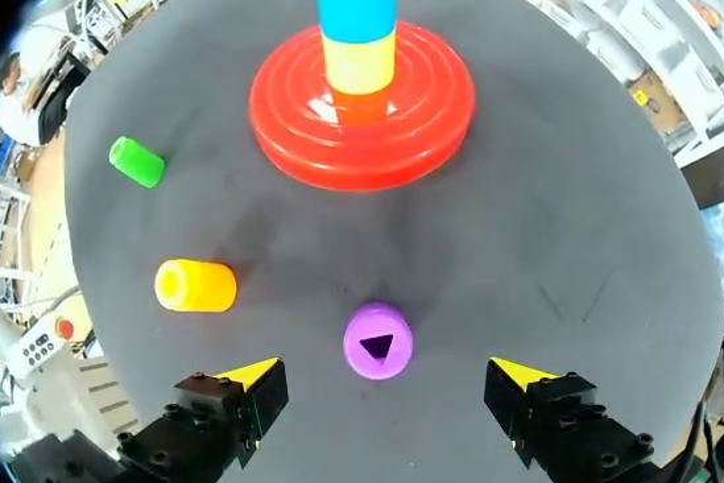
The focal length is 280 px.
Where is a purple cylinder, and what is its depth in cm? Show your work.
Pixel: (377, 337)
Edge pixels: (347, 360), (407, 324)
Size in pixels = √((407 - 347)² + (360 - 324)²) = 70 px
Actual size ≈ 3.0 cm
Depth = focal length × actual size / size in pixels = 280 × 3.0 / 70 = 12.0 cm
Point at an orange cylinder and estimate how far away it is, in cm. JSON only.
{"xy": [187, 287], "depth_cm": 11.5}
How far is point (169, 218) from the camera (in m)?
0.17
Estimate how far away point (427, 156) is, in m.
0.16
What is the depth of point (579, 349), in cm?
17.0
